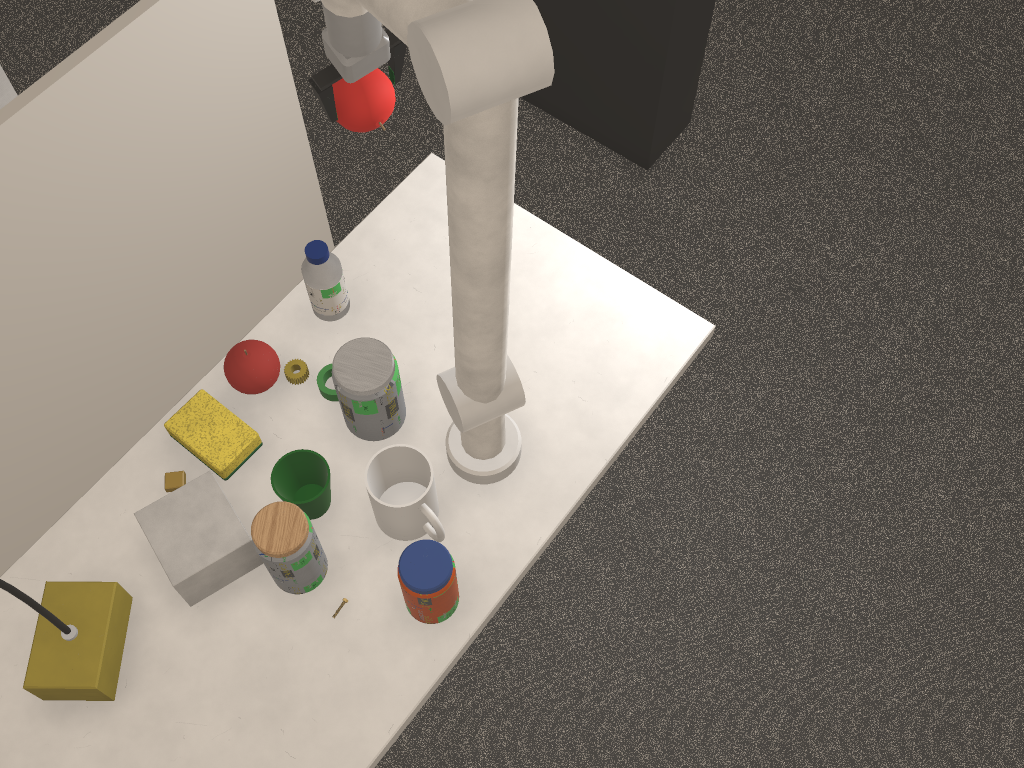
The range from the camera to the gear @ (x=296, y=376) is 1.45 m.
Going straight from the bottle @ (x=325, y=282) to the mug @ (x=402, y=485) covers 0.28 m.
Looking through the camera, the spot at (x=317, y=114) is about 2.84 m away.
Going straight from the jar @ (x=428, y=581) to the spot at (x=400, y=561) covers 0.04 m.
